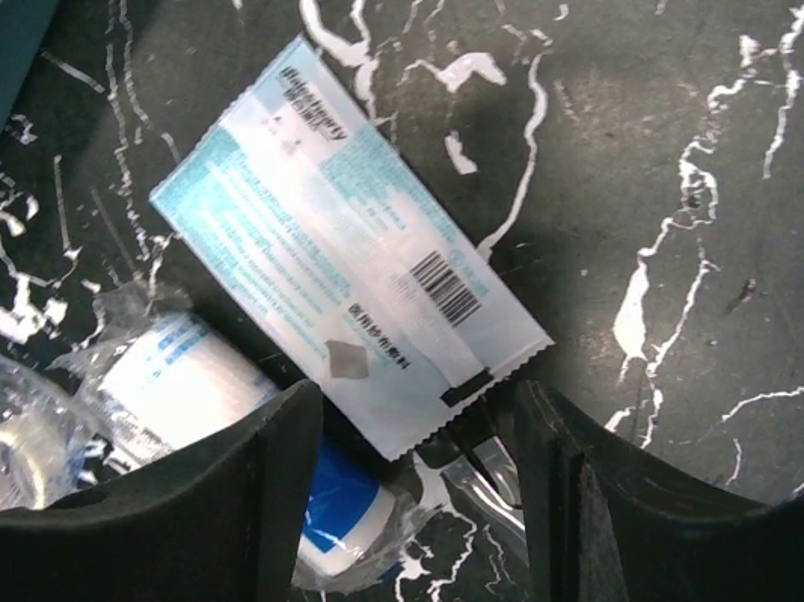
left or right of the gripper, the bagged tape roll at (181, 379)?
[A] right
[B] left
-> [B]
